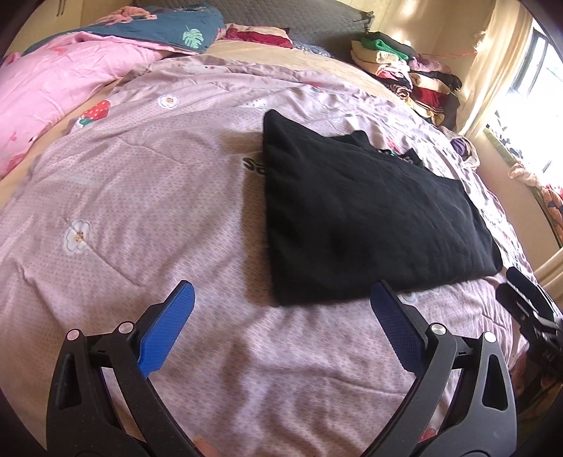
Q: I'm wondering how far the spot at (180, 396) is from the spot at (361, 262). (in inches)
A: about 6.2 inches
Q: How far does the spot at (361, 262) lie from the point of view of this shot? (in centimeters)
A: about 16.1 centimeters
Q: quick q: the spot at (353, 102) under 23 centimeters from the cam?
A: nope
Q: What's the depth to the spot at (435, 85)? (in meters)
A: about 1.201 meters
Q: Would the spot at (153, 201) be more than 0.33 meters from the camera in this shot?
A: nope
